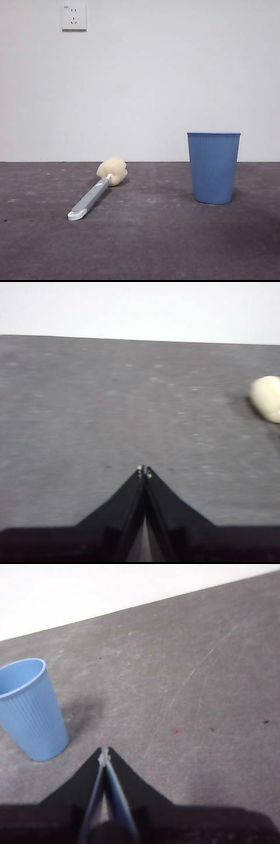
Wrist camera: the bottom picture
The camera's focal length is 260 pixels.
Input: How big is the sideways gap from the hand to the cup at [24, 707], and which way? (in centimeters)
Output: 8.2 centimeters to the left.
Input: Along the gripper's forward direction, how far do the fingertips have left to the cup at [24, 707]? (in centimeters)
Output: Approx. 13.6 centimeters.
